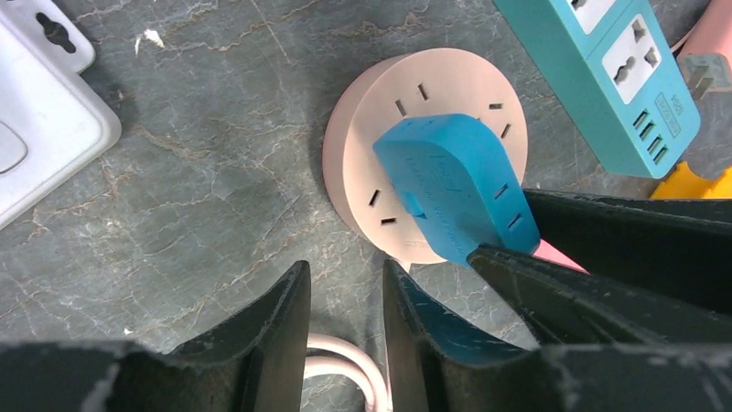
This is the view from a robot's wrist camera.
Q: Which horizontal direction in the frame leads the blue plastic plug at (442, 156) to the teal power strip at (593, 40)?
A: right
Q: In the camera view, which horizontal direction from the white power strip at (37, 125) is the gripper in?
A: right
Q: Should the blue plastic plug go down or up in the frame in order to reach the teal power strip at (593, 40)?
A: up
